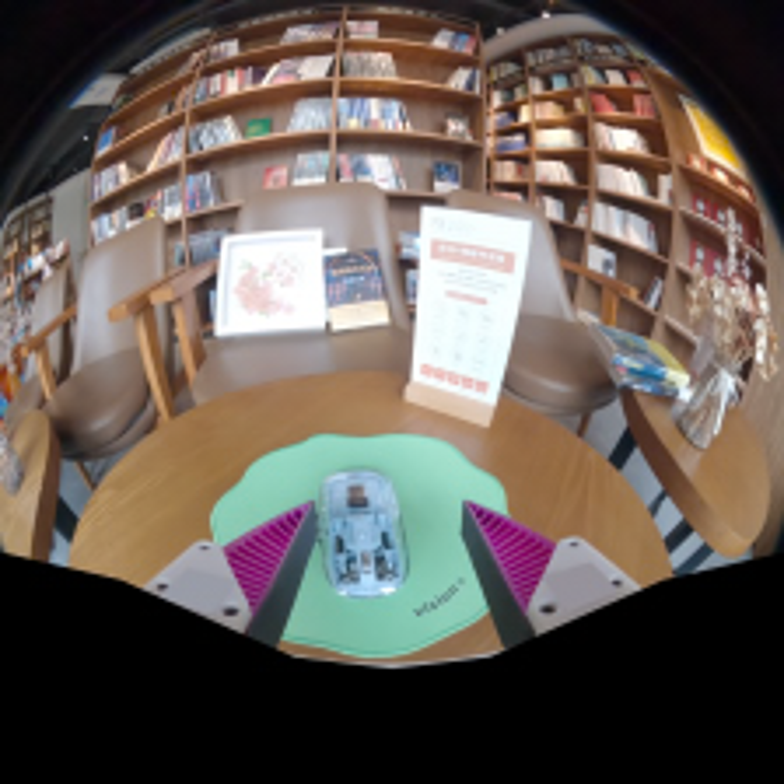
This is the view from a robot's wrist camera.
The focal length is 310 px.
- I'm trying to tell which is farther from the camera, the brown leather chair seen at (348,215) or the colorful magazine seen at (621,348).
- the brown leather chair
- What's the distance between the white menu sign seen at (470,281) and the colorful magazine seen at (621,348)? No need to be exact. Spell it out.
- fifteen inches
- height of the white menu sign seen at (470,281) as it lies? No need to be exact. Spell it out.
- eight inches
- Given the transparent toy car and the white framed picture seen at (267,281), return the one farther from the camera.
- the white framed picture
